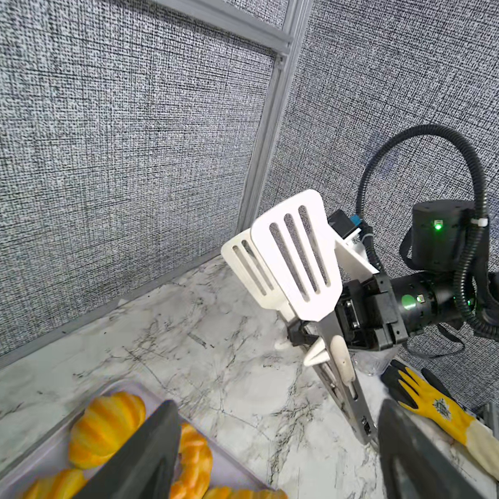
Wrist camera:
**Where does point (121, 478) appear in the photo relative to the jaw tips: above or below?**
below

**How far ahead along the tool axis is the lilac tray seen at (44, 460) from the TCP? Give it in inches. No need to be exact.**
~5 inches

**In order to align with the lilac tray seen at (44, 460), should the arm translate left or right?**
left

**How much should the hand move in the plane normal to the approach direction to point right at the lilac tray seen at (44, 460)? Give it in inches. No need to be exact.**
left 11 inches; down 10 inches

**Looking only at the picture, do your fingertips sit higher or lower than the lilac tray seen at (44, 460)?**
higher

